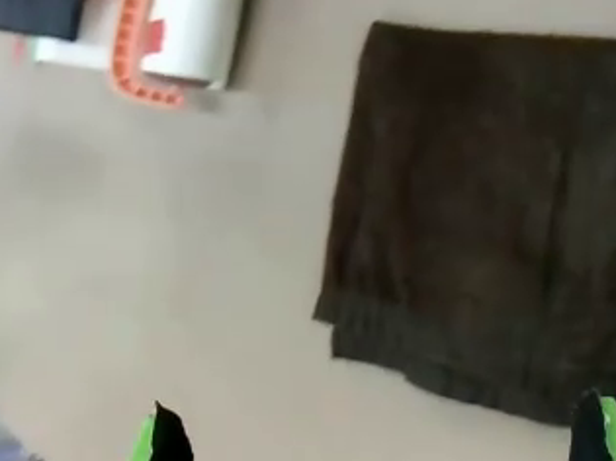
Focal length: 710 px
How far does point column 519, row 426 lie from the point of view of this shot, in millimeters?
300 mm.

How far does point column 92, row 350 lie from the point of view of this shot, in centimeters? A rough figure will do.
52 cm.

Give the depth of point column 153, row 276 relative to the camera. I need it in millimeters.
467 mm.

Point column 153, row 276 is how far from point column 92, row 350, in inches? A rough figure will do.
4 in.

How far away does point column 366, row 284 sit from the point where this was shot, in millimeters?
346 mm.

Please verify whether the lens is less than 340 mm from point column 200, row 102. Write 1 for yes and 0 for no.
0

